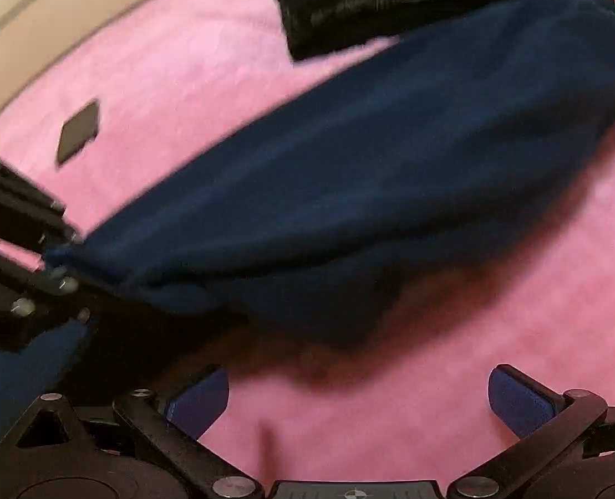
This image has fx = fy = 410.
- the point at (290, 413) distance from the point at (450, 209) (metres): 0.108
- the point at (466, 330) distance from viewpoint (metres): 0.157
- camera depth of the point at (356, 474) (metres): 0.137
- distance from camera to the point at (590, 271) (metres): 0.151
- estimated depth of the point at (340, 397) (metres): 0.159
